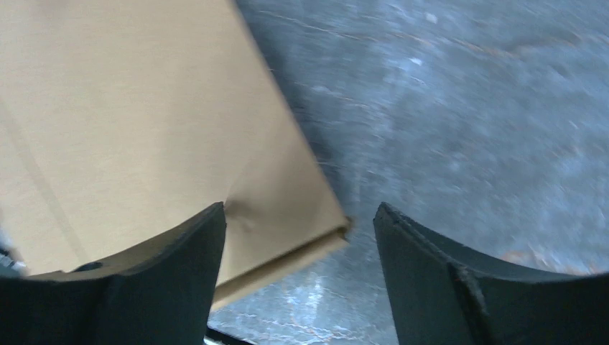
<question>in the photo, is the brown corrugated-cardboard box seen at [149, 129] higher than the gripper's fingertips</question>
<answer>yes</answer>
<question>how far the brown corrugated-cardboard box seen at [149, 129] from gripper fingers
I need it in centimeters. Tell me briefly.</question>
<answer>approx 8.3 centimeters</answer>
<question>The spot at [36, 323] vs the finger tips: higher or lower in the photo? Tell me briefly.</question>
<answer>The spot at [36, 323] is lower in the photo.</answer>
